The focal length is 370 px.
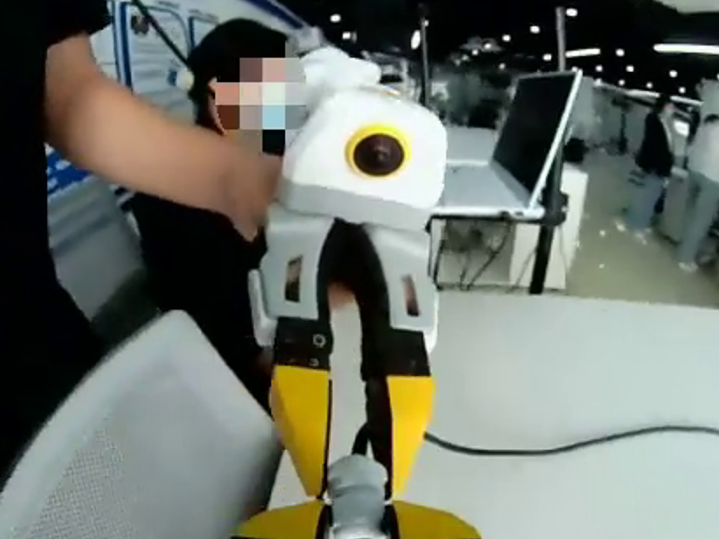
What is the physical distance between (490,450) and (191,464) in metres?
0.295

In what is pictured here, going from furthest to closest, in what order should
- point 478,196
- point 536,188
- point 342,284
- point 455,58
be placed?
1. point 455,58
2. point 478,196
3. point 536,188
4. point 342,284

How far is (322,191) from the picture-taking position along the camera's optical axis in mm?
165

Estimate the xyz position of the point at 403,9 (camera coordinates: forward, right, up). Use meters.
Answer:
(1.276, 0.191, 1.109)

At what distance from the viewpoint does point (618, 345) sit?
46.7 cm

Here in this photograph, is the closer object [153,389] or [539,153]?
[153,389]

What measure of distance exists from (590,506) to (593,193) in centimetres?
475.9

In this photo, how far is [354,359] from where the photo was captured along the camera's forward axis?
467 mm

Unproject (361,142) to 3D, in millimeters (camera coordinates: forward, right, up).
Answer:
(151, 1, 54)

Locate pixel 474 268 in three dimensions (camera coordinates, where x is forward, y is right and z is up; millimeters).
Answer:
(2293, 736, 19)

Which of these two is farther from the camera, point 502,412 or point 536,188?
point 536,188

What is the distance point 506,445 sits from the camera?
13.18 inches

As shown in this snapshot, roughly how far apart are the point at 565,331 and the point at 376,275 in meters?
0.461

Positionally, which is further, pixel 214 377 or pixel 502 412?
pixel 502 412

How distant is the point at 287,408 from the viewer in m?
0.134

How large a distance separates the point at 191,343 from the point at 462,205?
438 mm

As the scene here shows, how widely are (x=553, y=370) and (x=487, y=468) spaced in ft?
0.624

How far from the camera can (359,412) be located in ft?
1.263

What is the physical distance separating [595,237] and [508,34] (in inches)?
123.19

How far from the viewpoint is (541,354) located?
1.514 feet

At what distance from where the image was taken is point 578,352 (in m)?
0.460

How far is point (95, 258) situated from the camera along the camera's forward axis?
1.576 m

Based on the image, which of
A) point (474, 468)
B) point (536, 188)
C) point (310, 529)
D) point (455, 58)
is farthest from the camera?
point (455, 58)
